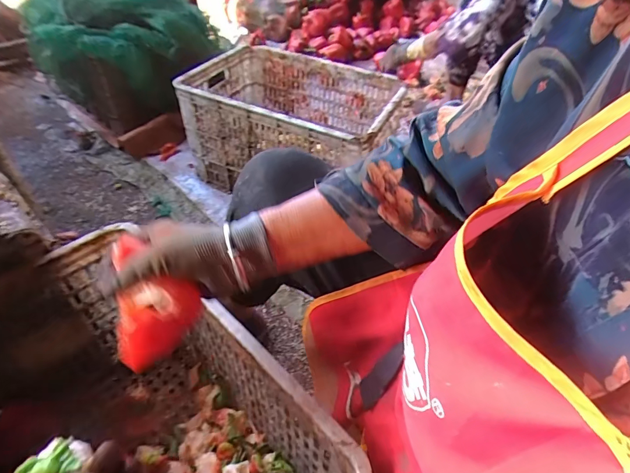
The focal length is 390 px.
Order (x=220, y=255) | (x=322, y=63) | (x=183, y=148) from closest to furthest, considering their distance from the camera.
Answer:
1. (x=220, y=255)
2. (x=322, y=63)
3. (x=183, y=148)

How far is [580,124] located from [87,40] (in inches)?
47.80

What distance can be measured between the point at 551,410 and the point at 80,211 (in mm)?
1143

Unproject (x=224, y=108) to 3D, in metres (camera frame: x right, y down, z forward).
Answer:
(-0.215, -0.305, 0.928)

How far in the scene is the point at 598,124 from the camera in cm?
19.3

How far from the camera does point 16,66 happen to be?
1483 millimetres

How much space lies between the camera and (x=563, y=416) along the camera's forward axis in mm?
160

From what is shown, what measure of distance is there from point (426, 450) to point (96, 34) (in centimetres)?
125.4

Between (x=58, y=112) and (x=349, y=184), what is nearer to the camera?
(x=349, y=184)

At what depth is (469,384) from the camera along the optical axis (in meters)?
0.203

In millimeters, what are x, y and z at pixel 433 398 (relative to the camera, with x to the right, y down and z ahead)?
(70, 96, 231)

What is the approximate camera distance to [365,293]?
1.383ft

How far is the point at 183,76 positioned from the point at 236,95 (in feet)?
0.931

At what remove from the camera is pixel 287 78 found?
3.934 feet

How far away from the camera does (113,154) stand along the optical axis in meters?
1.213

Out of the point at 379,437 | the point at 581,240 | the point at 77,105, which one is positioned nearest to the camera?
the point at 581,240

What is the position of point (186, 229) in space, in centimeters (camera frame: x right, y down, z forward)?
(-11.8, -0.6, 36.0)

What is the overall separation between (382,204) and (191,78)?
0.838 metres

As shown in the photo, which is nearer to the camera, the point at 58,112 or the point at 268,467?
the point at 268,467

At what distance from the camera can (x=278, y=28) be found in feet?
6.003

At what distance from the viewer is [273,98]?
1.260m

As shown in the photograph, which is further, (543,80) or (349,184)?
(349,184)

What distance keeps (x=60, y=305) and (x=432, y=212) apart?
572mm
